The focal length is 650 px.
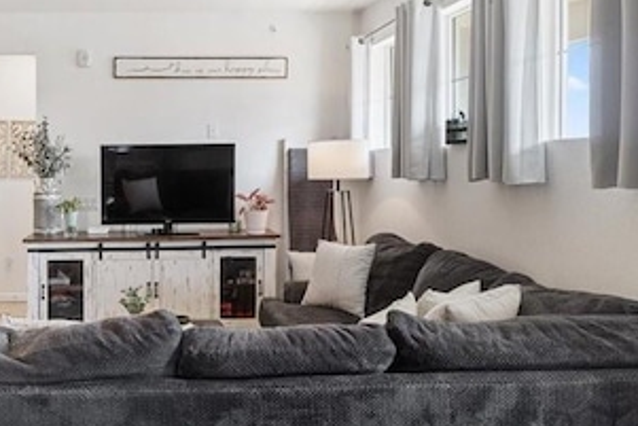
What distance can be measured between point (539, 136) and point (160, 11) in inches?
125

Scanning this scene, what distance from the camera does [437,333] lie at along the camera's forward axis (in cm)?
202

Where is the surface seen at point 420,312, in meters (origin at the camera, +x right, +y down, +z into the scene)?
(0.38, 0.39, 2.81)

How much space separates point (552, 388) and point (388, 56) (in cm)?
357

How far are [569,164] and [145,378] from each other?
2045mm

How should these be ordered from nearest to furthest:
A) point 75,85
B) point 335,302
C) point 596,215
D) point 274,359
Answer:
point 274,359 → point 596,215 → point 335,302 → point 75,85

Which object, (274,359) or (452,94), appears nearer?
(274,359)

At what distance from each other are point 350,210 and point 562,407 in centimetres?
337

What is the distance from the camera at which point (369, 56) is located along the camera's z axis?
5.23m

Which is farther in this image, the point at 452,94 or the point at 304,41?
the point at 304,41

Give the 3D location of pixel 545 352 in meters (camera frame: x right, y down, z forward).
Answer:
(0.62, 0.39, 2.07)

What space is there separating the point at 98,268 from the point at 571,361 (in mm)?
3394

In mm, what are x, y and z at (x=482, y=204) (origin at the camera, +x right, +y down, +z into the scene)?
(825, -59, 3690)

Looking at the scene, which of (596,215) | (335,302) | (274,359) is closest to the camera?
(274,359)

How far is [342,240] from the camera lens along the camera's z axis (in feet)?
17.2

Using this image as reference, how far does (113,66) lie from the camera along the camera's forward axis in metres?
4.97

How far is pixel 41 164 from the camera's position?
468 cm

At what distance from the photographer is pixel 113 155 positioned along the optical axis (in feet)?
15.8

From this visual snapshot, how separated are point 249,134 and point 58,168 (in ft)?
5.17

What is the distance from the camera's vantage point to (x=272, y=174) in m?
5.39

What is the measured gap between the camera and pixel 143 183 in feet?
16.1

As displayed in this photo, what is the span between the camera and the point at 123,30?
4980 millimetres

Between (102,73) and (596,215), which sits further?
(102,73)
